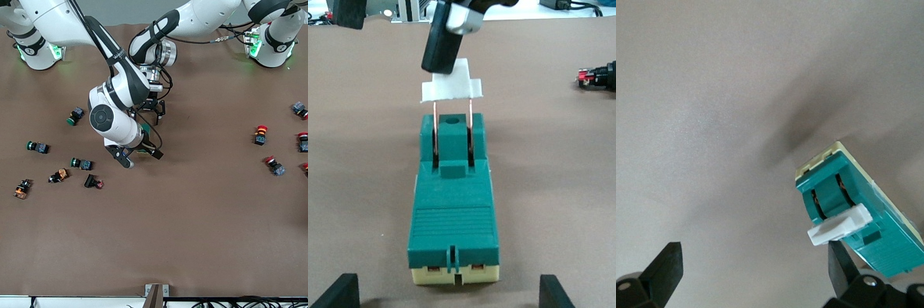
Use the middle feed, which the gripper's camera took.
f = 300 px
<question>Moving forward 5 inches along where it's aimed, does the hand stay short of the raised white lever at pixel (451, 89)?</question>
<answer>No</answer>
